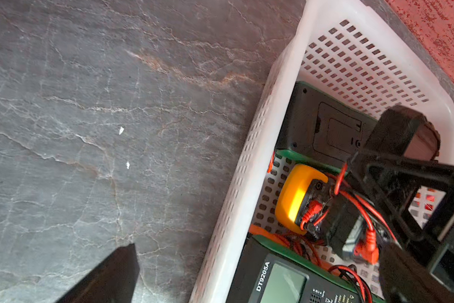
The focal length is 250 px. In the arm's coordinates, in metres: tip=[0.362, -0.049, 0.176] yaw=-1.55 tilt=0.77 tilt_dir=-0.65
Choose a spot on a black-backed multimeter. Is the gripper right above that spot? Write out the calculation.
Black-backed multimeter: pixel (287, 300)
Where the gripper would land: (166, 190)
Gap right in the picture ≈ 0.076 m
Gap up in the picture ≈ -0.074 m
Picture right, in the arm's axes = (cos(yaw), sin(yaw)) = (cos(-1.55), sin(-1.55)) = (0.021, -1.000)
Picture up, in the arm's axes = (-sin(yaw), cos(yaw)) = (1.000, 0.021)
Move = gap right * picture right + gap up * picture up = 0.076 * (0.021, -1.000) + (-0.074) * (1.000, 0.021) = (-0.072, -0.078) m
Goal = tip + move = (0.362, -0.049) + (-0.072, -0.078) = (0.290, -0.127) m
Distance to move = sqrt((-0.072)^2 + (-0.078)^2) = 0.106 m
Lined up (within 0.02 m)? 0.106 >= 0.02, so no
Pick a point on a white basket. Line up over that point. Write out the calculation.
White basket: pixel (346, 53)
Where the gripper would land: (166, 190)
Gap right in the picture ≈ 0.172 m
Gap up in the picture ≈ 0.131 m
Picture right, in the arm's axes = (cos(yaw), sin(yaw)) = (cos(-1.55), sin(-1.55)) = (0.021, -1.000)
Picture up, in the arm's axes = (-sin(yaw), cos(yaw)) = (1.000, 0.021)
Move = gap right * picture right + gap up * picture up = 0.172 * (0.021, -1.000) + 0.131 * (1.000, 0.021) = (0.135, -0.169) m
Goal = tip + move = (0.362, -0.049) + (0.135, -0.169) = (0.497, -0.218) m
Distance to move = sqrt(0.135^2 + (-0.169)^2) = 0.216 m
Lined up before moving (within 0.02 m)? 0.216 >= 0.02, so no
